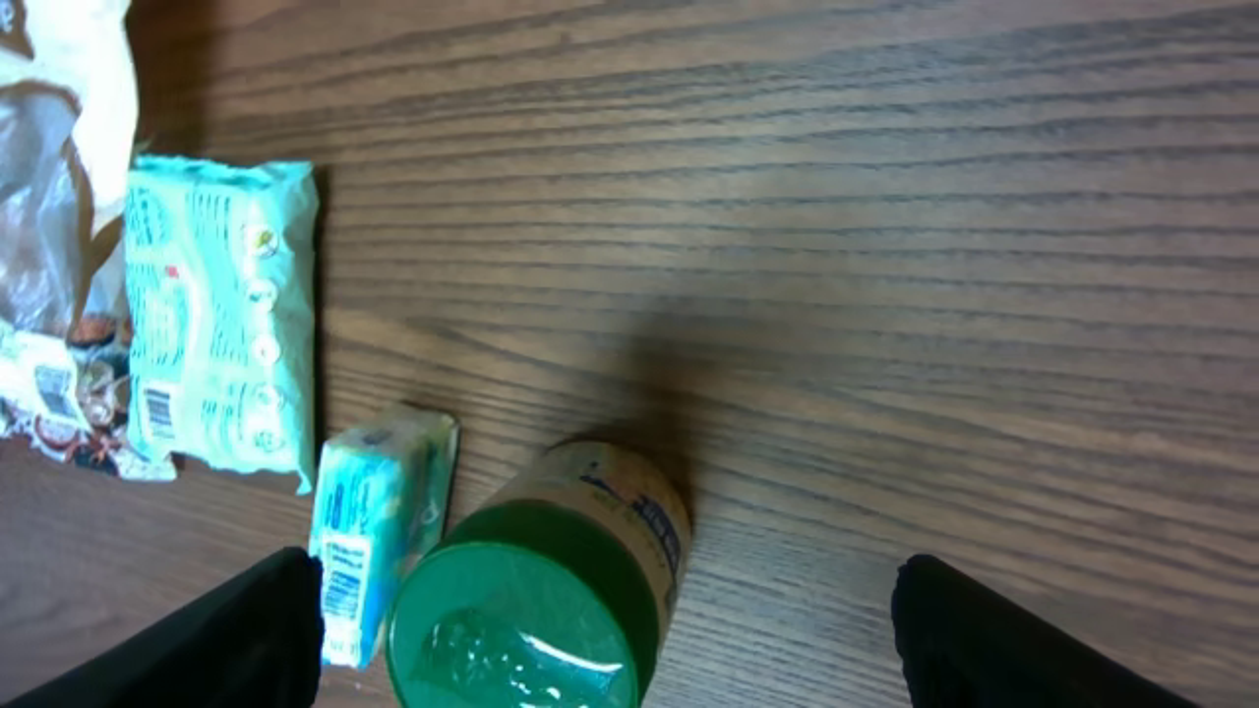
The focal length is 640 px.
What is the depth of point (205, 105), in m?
0.245
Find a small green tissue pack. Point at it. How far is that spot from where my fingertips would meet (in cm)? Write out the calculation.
Where the fingertips would meet: at (622, 585), depth ≈ 9.5 cm
Small green tissue pack: at (386, 463), depth ≈ 19.4 cm
Forward = object depth - fingertip depth = 19.4 - 9.5 = 9.9 cm
Right of the fingertips ≈ -7.2 cm
Down from the fingertips ≈ -0.1 cm
Total distance = √(forward² + right² + down²) = √(9.9² + (-7.2)² + (-0.1)²) = 12.2 cm
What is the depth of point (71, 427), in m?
0.260
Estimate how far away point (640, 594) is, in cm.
15.8
